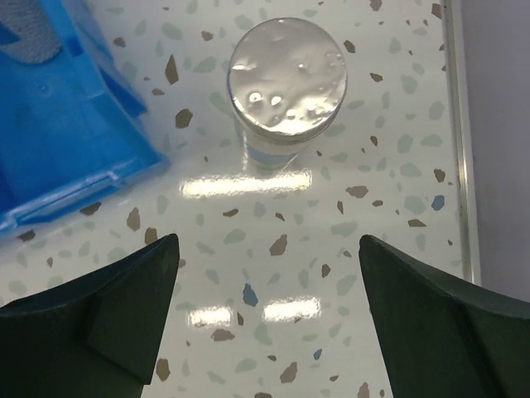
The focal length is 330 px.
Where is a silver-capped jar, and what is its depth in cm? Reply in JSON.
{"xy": [287, 74], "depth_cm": 15.1}
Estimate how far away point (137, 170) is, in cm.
24.0
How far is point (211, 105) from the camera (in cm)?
29.8
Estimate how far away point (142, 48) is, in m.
0.293
